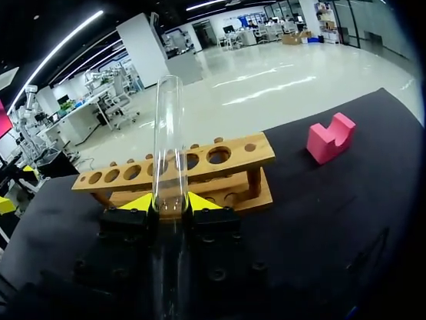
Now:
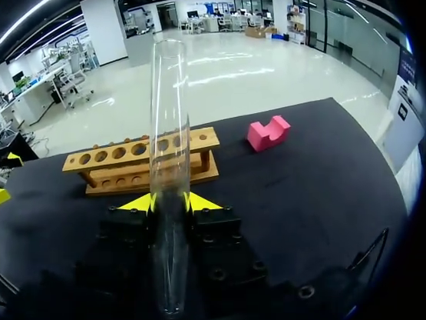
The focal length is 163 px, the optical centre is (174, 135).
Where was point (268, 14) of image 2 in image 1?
[299, 17]
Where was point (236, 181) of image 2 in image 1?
[295, 209]
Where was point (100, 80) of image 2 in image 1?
[145, 102]
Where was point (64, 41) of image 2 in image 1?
[106, 66]
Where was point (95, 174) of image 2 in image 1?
[116, 196]
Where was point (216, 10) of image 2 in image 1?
[250, 22]
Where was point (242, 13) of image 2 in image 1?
[275, 21]
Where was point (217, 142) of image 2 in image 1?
[271, 154]
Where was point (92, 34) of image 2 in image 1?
[133, 57]
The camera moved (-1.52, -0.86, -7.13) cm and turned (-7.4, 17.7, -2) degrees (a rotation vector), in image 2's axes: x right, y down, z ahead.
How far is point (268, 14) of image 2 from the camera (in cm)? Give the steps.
Same point in image 1: (299, 17)
Lens distortion: too large to triangulate
Depth by eye ≈ 423.9 cm
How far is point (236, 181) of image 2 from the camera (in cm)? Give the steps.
Same point in image 1: (295, 209)
Lens distortion: too large to triangulate
Depth by eye ≈ 24.3 cm
